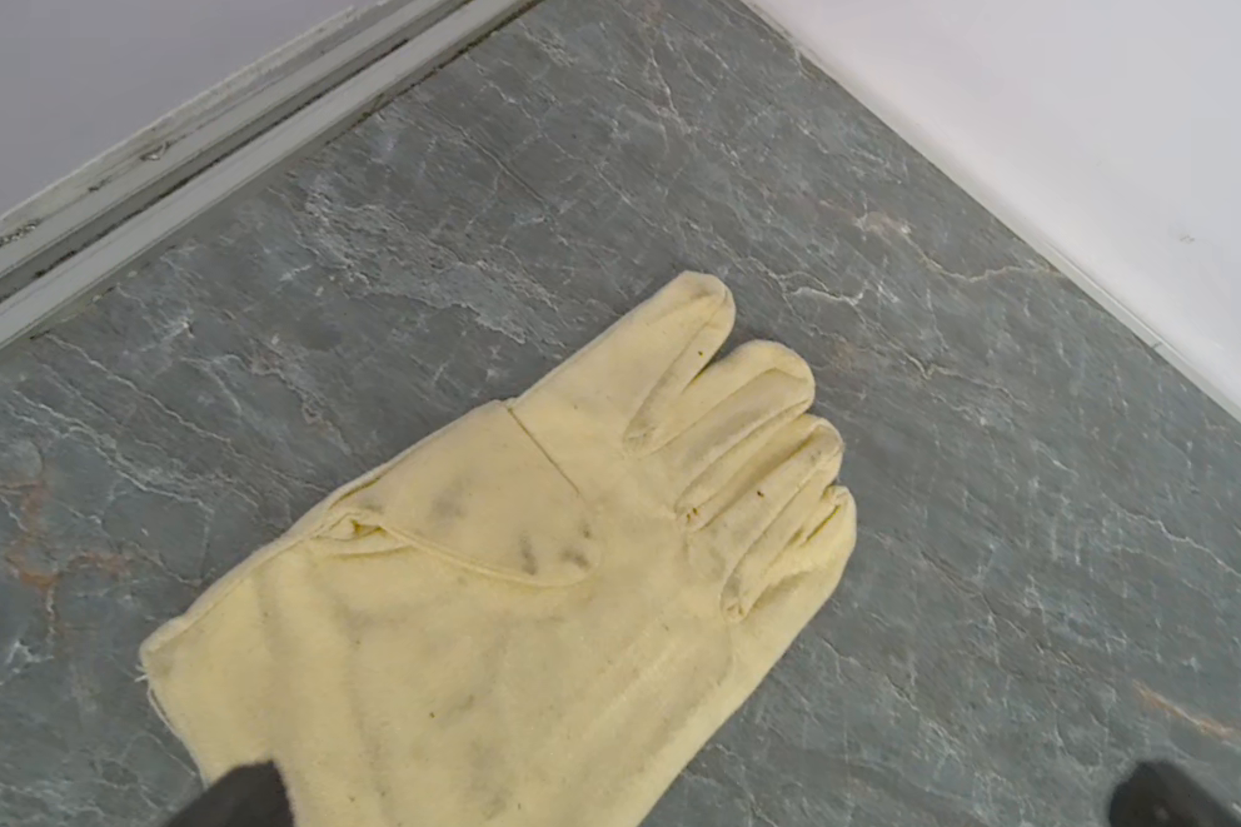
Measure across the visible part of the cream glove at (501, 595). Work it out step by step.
True span ~ 13.4 cm
Opposite edges: (397, 458), (656, 799)
Apparent span = sqrt((656 - 397)**2 + (799 - 458)**2) = 428 px
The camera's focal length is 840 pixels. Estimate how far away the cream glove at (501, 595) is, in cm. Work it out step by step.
Depth = focal length * true span / apparent span = 840 * 13.4 / 428 = 26.3 cm
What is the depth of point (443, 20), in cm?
40.3
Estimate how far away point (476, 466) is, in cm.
29.2
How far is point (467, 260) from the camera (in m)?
0.341
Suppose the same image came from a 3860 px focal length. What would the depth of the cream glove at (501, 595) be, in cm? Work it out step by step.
Depth = focal length * true span / apparent span = 3860 * 13.4 / 428 = 120.9 cm
